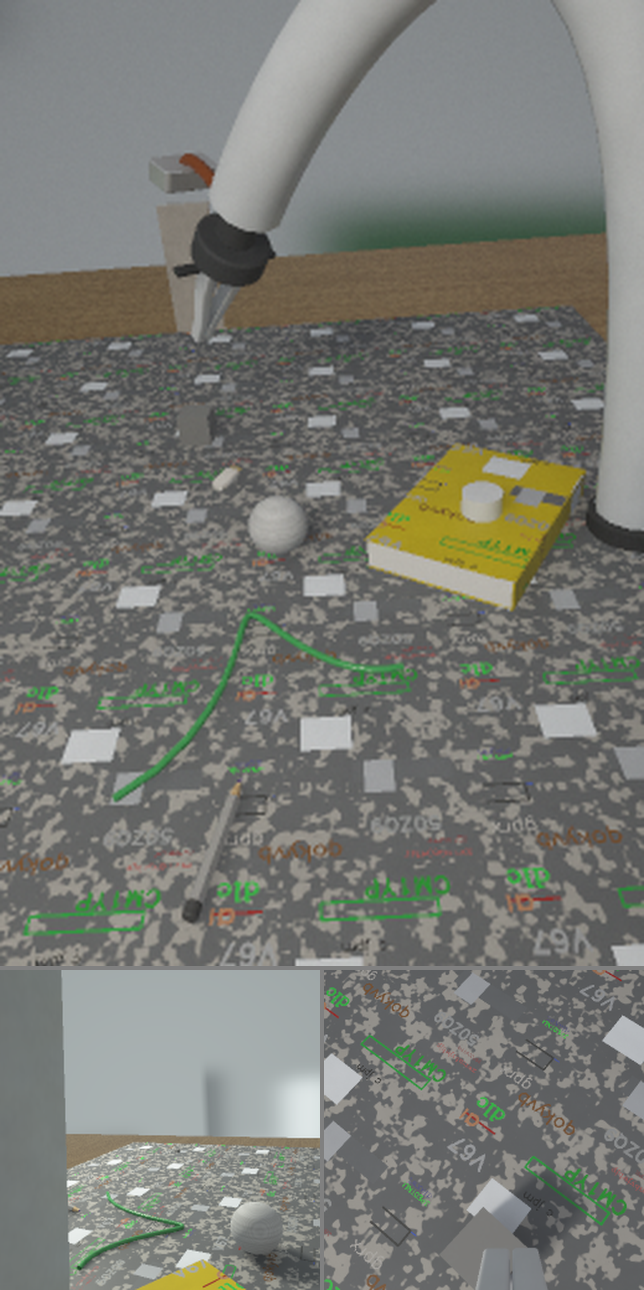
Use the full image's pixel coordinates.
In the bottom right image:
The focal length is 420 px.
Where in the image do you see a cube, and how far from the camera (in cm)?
(474,1244), 25.6 cm

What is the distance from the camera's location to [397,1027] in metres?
0.35

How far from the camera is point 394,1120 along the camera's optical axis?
33.0 cm

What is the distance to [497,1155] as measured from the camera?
0.31m

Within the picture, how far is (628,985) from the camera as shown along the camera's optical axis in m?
0.34

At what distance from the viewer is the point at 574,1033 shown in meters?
0.34

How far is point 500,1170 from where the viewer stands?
0.31 metres

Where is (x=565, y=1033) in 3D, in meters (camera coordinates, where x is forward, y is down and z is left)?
(0.337, -0.078, -0.067)

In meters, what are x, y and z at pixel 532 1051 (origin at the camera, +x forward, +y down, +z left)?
(0.335, -0.064, -0.040)

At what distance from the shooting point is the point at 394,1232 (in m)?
0.30

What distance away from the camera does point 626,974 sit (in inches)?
13.68
